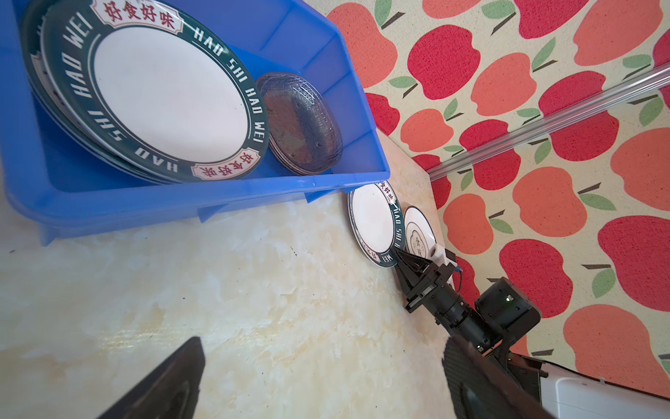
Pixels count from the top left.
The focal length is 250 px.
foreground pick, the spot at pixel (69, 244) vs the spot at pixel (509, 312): the spot at pixel (69, 244)
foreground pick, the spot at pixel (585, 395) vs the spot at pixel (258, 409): the spot at pixel (258, 409)
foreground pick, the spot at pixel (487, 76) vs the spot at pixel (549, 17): the spot at pixel (549, 17)
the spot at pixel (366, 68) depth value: 21.8 inches
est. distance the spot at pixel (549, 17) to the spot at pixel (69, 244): 31.2 inches
